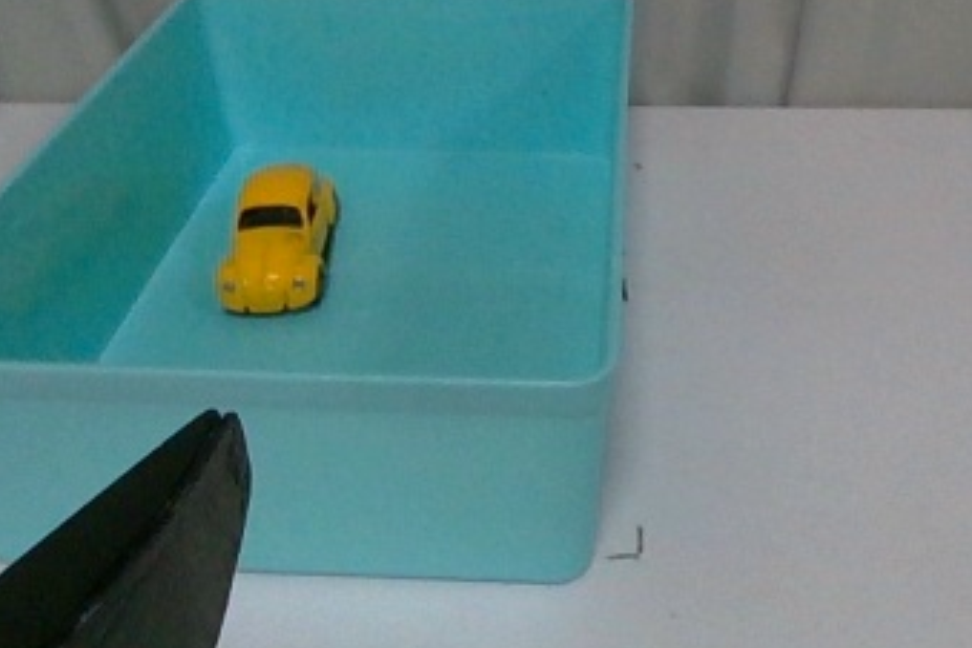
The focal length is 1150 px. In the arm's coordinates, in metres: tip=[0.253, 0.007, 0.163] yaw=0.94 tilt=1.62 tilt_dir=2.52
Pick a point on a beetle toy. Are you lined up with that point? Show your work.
Beetle toy: pixel (279, 239)
Spot straight below the gripper: below the picture
Offset right in the picture ≈ -0.145 m
Offset up in the picture ≈ 0.371 m
Picture right, in the arm's axes = (cos(yaw), sin(yaw)) = (cos(0.94), sin(0.94)) = (0.590, 0.808)
Picture up, in the arm's axes = (-sin(yaw), cos(yaw)) = (-0.808, 0.590)
Move = offset right × picture right + offset up × picture up = -0.145 × (0.590, 0.808) + 0.371 × (-0.808, 0.590) = (-0.385, 0.102) m
Target = tip + move = (0.253, 0.007) + (-0.385, 0.102) = (-0.132, 0.109) m
Distance to move = √((-0.385)² + 0.102²) = 0.398 m
Lined up (within 0.02 m)? 0.398 ≥ 0.02, so no
